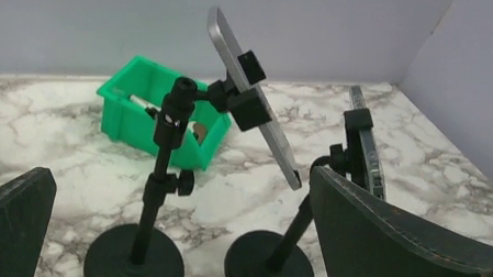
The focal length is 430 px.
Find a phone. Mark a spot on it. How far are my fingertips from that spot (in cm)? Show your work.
Where the fingertips would meet: at (181, 177), depth ≈ 14.9 cm
Phone: at (223, 37), depth ≈ 27.9 cm
Ahead = object depth - fingertip depth = 27.9 - 14.9 = 13.0 cm
Right of the fingertips ≈ 2.1 cm
Down from the fingertips ≈ -7.4 cm
Total distance = sqrt(ahead^2 + right^2 + down^2) = sqrt(13.0^2 + 2.1^2 + (-7.4)^2) = 15.1 cm
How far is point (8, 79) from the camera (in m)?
0.69
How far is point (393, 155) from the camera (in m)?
0.78
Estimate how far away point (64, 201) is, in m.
0.54
